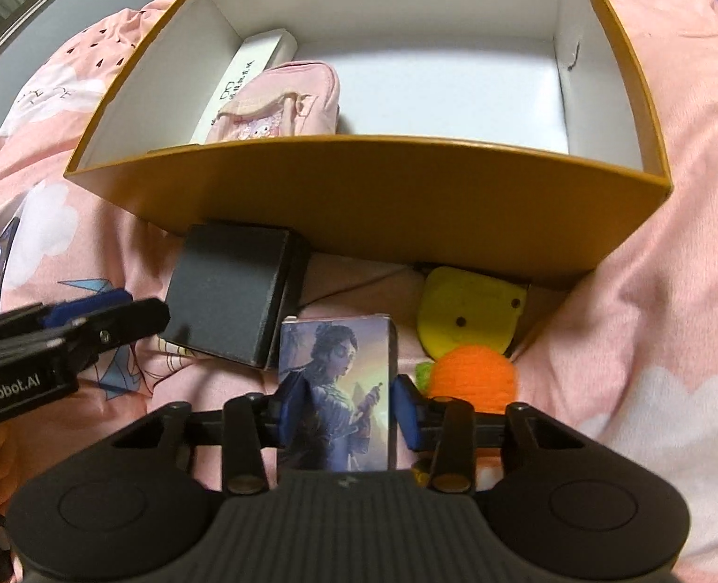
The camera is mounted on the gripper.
[request] Pixel (553, 66) vs pixel (593, 428), which is nearer the lens?
[reply] Pixel (593, 428)
[request] Give me the range from the camera to pixel (91, 267). Use meters.
[reply] Approximately 0.194 m
[request] the camera and pixel (296, 348) more than 0.1 m apart? Return a boolean.
[reply] True
[request] What depth would a depth sensor at the camera report for pixel (450, 16)? Use meters.
[reply] Approximately 0.211 m
